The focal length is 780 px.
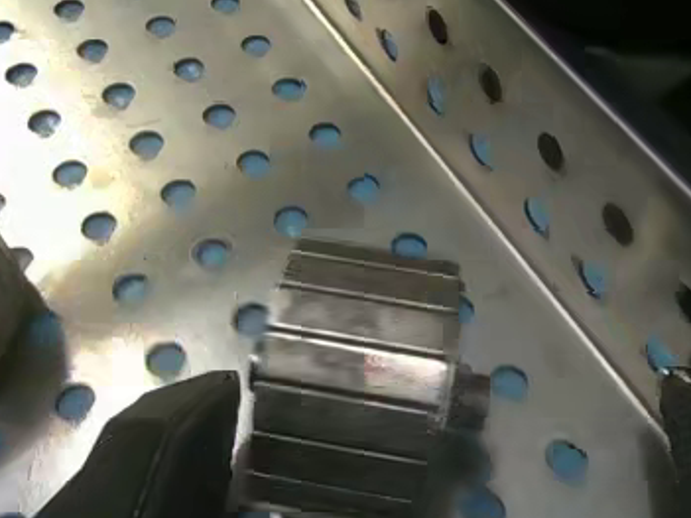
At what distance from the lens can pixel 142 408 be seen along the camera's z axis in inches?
3.44

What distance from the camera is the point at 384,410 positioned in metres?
0.093

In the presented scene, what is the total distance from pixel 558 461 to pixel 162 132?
0.094 metres

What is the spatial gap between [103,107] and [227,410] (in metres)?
0.083

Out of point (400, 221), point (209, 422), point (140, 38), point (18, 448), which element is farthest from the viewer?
point (140, 38)

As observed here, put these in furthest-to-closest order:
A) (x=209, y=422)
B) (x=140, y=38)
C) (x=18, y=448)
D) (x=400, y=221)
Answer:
1. (x=140, y=38)
2. (x=400, y=221)
3. (x=18, y=448)
4. (x=209, y=422)

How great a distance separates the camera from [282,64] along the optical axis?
16.4 cm

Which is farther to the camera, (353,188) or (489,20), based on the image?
(353,188)

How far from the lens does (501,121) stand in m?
0.126

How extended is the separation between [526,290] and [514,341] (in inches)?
0.42

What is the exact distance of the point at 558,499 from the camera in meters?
0.108

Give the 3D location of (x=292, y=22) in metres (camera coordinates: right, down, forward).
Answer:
(-0.012, -0.051, 0.172)

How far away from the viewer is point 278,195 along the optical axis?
0.465 ft

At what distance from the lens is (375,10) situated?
0.151 meters

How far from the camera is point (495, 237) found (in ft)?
0.454

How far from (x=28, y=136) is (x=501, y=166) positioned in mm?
90

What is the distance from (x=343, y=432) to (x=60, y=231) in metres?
0.071

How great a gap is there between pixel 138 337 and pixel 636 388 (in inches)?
3.11

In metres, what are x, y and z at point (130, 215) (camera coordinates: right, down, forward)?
(-0.038, -0.007, 0.140)

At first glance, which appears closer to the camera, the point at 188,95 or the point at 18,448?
the point at 18,448

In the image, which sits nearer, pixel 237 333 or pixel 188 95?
pixel 237 333

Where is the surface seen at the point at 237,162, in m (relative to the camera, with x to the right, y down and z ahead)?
(-0.020, -0.018, 0.148)

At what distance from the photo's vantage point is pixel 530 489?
4.29 inches
